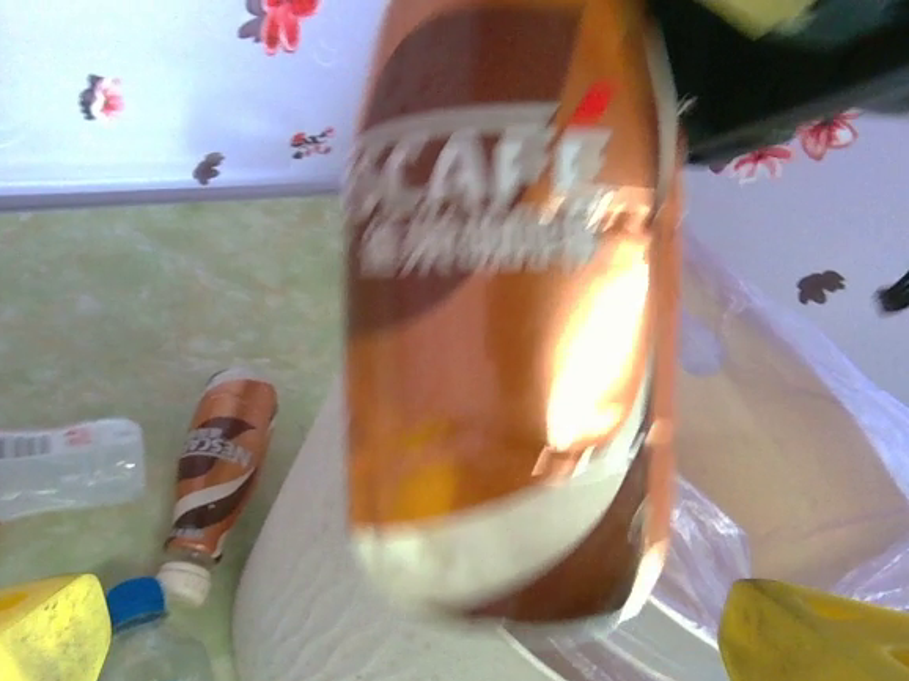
Input: fingers to the brown-and-orange coffee bottle located at (x=511, y=213) how far
[millimetres] Answer in JSON.
Output: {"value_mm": 55}
